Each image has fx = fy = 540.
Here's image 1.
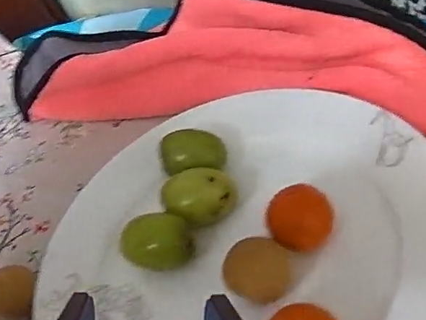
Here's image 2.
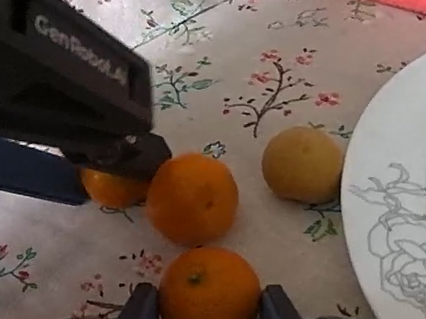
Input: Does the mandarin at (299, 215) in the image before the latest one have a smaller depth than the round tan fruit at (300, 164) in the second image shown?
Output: No.
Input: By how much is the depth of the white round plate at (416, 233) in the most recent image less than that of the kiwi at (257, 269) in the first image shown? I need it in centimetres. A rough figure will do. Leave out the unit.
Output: 4
